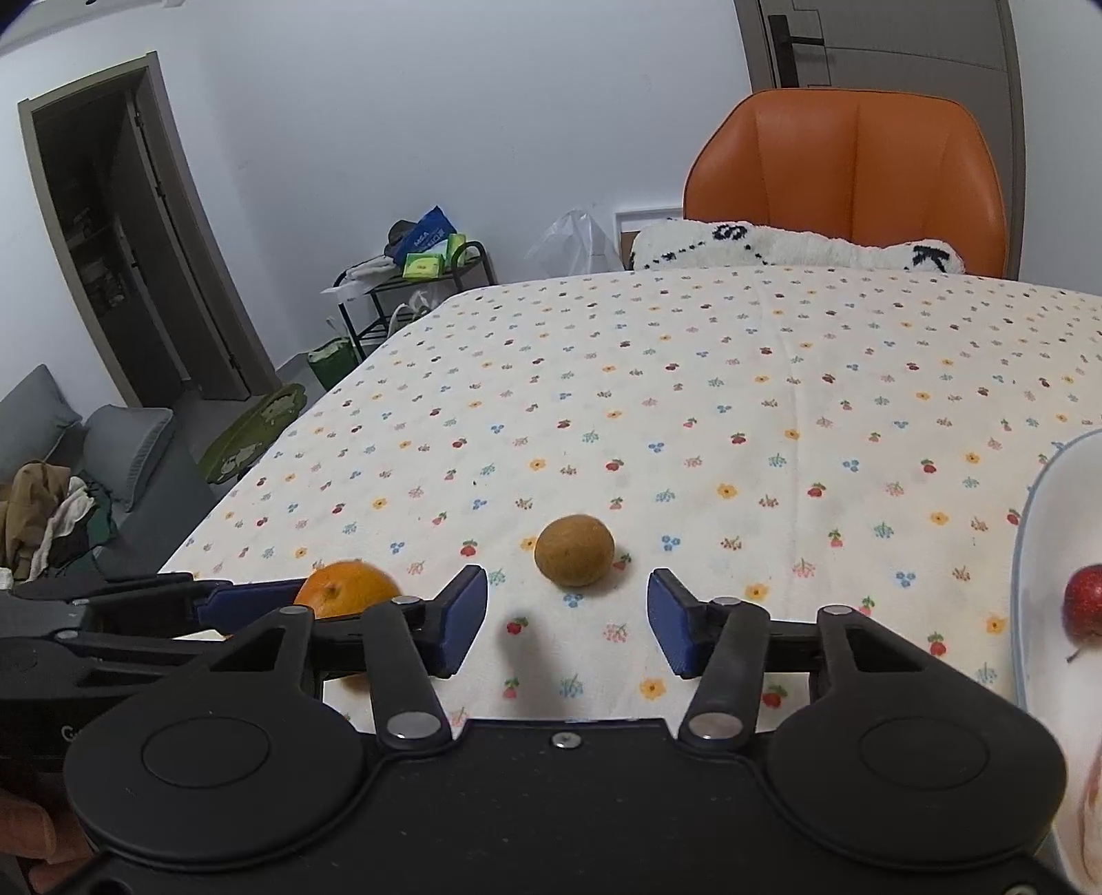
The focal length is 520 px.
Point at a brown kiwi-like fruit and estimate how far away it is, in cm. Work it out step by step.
Pixel: (574, 549)
Edge pixels: (538, 568), (612, 536)
Apparent size = √((612 − 538)² + (568 − 536)²) = 81 px
True size ≈ 2.9 cm
Depth = focal length × true size ÷ apparent size = 520 × 2.9 ÷ 81 = 18.6 cm
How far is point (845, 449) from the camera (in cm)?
20.2
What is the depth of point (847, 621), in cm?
8.1
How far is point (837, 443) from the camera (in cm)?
20.7
